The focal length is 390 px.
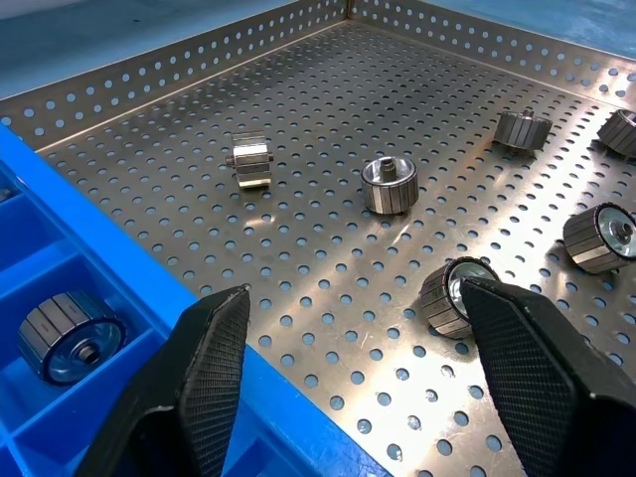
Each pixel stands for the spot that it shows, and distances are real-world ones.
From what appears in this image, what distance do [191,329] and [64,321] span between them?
0.11 m

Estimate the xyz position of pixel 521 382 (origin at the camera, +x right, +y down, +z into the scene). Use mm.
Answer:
(39, 27, 75)

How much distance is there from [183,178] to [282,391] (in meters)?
0.21

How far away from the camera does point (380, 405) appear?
0.18 m

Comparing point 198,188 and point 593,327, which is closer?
point 593,327

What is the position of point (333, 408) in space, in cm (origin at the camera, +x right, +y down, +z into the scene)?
(0.7, 7.8, 18.2)

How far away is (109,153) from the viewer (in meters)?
0.30

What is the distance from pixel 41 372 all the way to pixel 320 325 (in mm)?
123

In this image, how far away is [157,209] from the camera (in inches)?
10.25

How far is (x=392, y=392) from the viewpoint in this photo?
0.19 meters

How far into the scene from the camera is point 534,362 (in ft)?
0.23

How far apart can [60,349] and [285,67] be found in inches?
12.56

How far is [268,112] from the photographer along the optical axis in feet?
1.11

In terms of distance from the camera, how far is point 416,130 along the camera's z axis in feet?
1.07

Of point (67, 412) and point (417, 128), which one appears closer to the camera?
point (67, 412)

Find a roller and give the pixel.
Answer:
(455,295)

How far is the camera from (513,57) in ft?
1.31

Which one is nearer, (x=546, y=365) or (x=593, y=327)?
(x=546, y=365)
